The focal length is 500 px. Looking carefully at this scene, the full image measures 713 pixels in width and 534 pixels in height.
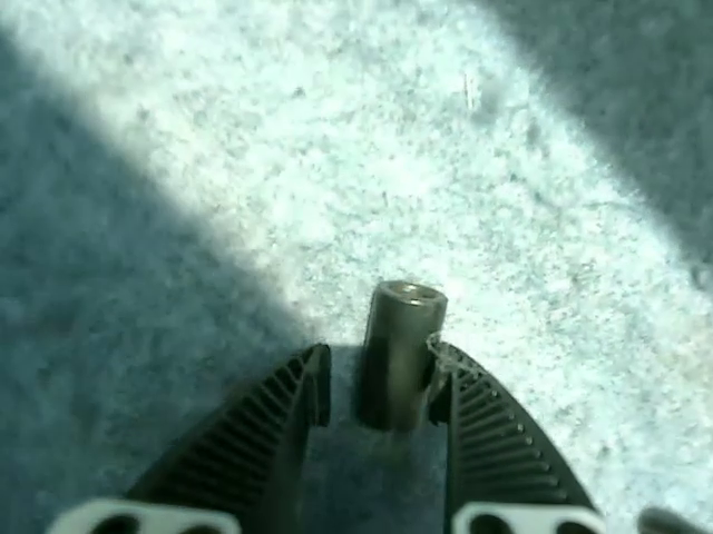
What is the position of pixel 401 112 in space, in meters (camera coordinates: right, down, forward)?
(0.008, -0.037, 0.121)

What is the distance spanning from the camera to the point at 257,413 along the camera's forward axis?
0.101 meters

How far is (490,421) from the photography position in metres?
0.097

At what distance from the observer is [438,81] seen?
0.394ft

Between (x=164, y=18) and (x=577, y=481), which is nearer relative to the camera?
(x=577, y=481)

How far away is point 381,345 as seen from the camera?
0.373ft

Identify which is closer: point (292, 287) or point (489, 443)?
point (489, 443)

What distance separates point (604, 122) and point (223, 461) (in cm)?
11.4

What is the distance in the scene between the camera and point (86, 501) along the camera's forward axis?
14.1cm

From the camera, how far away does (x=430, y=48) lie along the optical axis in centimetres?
11.8

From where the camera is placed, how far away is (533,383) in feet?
0.453

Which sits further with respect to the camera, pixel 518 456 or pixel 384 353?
pixel 384 353

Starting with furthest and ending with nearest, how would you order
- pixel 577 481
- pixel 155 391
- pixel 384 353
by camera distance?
pixel 155 391 > pixel 384 353 > pixel 577 481

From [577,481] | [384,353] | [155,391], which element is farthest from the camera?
[155,391]

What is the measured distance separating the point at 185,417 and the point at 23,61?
0.096 meters

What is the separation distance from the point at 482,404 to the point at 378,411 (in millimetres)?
27

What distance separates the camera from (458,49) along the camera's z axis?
11.9cm

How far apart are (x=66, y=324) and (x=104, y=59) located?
0.066 meters

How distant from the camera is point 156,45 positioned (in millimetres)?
116

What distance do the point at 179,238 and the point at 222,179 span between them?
0.061ft

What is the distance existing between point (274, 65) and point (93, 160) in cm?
4.9

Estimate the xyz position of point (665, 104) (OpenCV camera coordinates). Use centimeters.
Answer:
(7.3, -4.0, 12.3)

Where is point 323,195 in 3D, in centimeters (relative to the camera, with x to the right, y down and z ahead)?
(-1.1, -1.8, 12.5)
